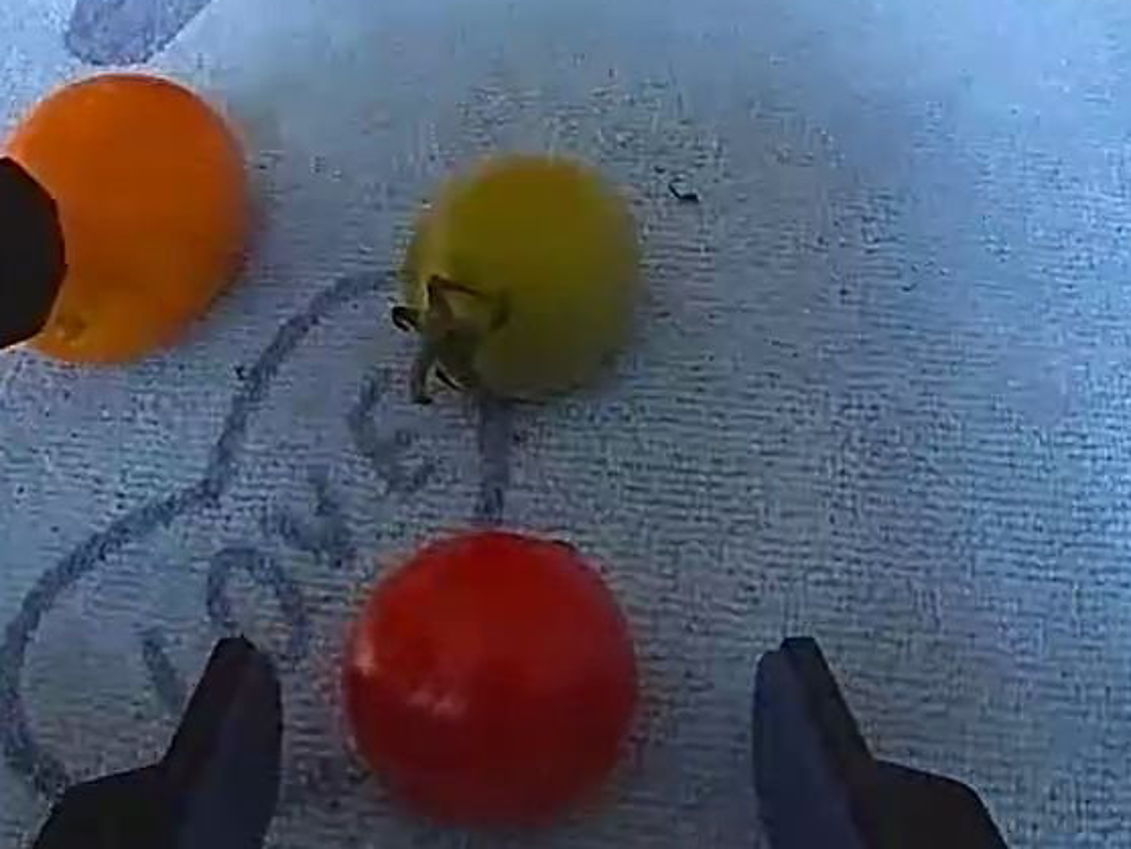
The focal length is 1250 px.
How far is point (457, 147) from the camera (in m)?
0.184
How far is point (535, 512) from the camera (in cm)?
14.5
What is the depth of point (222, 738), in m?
0.102
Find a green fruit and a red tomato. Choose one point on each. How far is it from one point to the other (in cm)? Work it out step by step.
Green fruit: pixel (524, 271), depth ≈ 14.1 cm
Red tomato: pixel (492, 657), depth ≈ 11.2 cm
Gap across the image ≈ 3.7 cm
Depth gap = 14.1 - 11.2 = 2.9 cm
Distance = √(gap across the image² + depth gap²) = √(3.7² + 2.9²) = 4.7 cm
